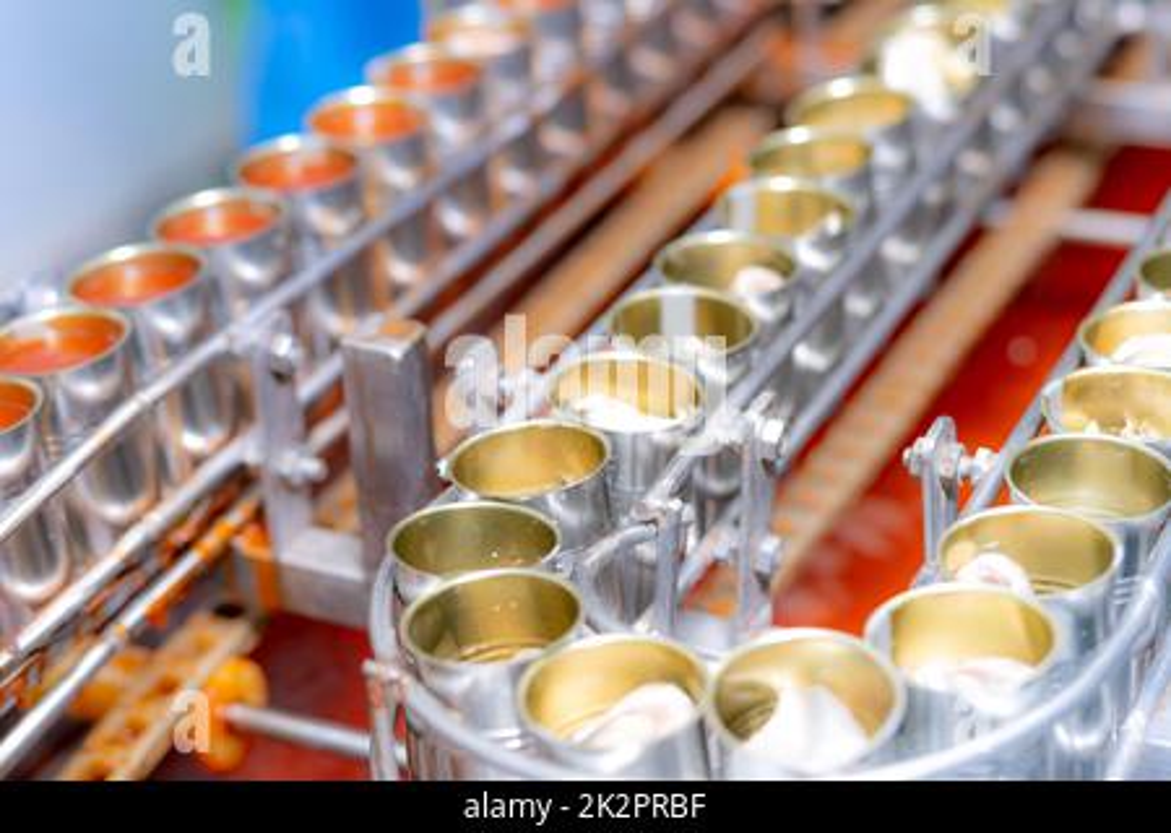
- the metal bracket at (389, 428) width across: 3.0 centimetres
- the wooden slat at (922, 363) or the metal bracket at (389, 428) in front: the metal bracket
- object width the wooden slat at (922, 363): 2.9 centimetres
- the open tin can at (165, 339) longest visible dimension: 8.4 centimetres
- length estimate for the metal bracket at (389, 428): 9.2 centimetres
